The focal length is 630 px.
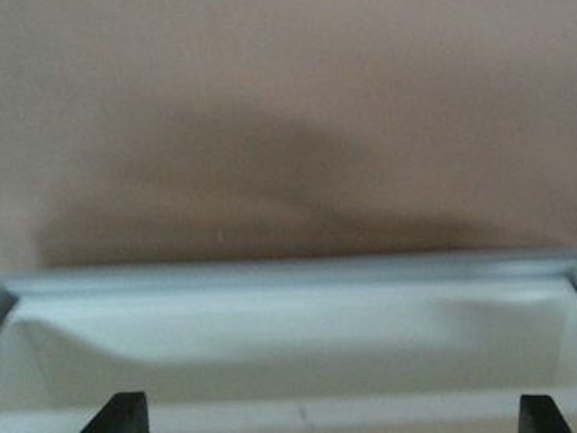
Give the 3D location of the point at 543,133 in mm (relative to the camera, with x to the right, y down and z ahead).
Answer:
(108, -35, 254)

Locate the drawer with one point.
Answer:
(303,357)

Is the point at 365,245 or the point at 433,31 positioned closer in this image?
the point at 433,31

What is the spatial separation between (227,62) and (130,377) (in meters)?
0.16

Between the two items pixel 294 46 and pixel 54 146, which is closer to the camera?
pixel 294 46

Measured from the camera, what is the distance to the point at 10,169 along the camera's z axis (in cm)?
28.9

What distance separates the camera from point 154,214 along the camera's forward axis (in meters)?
0.29

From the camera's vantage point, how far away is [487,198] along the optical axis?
0.27 metres

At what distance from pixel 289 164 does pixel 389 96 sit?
5.3 centimetres

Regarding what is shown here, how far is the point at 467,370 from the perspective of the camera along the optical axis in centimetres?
29.8

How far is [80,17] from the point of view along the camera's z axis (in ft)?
0.82

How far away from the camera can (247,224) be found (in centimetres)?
29.2

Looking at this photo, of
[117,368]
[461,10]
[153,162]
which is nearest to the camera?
[461,10]

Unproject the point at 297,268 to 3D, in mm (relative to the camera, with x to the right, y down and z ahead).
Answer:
(5, 23, 290)

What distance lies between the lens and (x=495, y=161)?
26.3 centimetres

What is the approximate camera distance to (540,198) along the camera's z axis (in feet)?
0.89

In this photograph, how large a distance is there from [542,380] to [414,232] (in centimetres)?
9.8

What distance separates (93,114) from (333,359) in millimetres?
153
